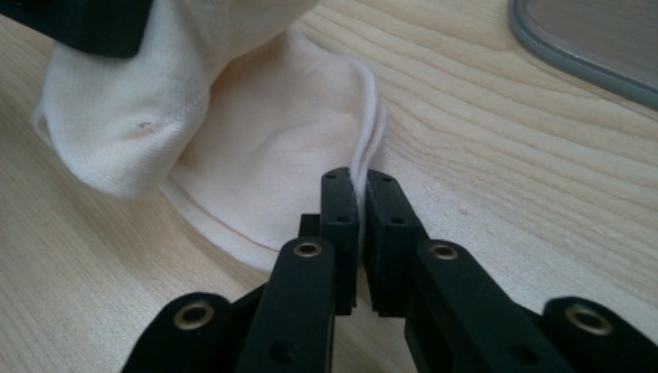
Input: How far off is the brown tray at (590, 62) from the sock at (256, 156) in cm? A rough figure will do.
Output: approximately 14cm
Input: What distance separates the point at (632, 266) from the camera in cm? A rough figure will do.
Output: approximately 10cm
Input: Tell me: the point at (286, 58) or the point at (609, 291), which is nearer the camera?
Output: the point at (609, 291)
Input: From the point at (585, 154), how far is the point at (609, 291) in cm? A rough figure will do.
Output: approximately 5cm
